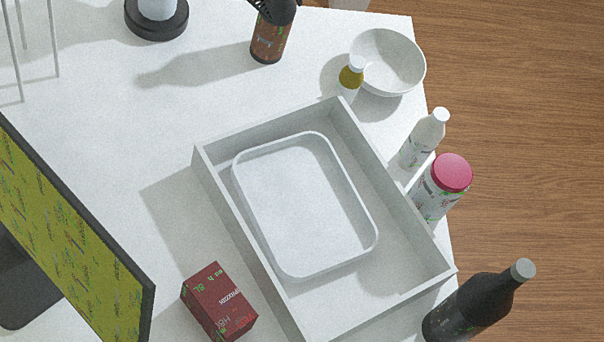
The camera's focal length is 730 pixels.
Q: In this picture, how far from the camera is the surface at (535, 9)? Tell me briefly.
A: Roughly 2.74 m.
Q: In this picture, how far from the camera is the surface at (321, 209)? Tell me briefly.
A: Roughly 1.31 m.
Q: In this picture, how far from the camera is the surface at (531, 124)? Tell me briefly.
A: Roughly 2.46 m.
Q: In this picture, how far from the camera is the tray @ (303, 206)? Tell me briefly.
A: Roughly 1.31 m.
Q: In this picture, how far from the camera is the box @ (218, 305)? Tell me briefly.
A: Roughly 1.12 m.
Q: In this picture, how far from the camera is the bowl @ (389, 61)? Tell me briefly.
A: Roughly 1.52 m.
Q: Please give distance of the box @ (218, 305) from the bowl @ (389, 61). Tell me briefly.
A: ~0.67 m
Q: I'm checking: the surface at (271, 174) further than 0.8 m from the camera?
A: yes
